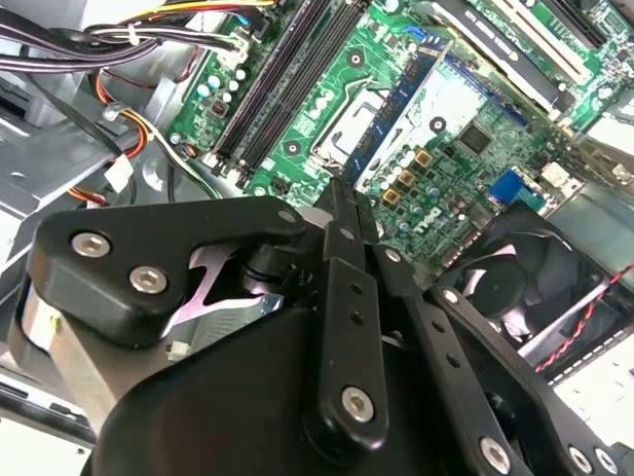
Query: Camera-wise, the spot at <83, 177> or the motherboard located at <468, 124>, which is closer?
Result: the spot at <83, 177>
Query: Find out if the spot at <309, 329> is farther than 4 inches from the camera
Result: no
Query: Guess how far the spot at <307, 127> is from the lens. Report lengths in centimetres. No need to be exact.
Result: approximately 29 centimetres
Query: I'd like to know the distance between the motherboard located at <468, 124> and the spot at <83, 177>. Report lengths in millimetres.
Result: approximately 249 millimetres
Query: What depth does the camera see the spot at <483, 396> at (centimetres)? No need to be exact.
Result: approximately 8 centimetres
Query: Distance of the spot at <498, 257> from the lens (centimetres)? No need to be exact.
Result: approximately 26 centimetres
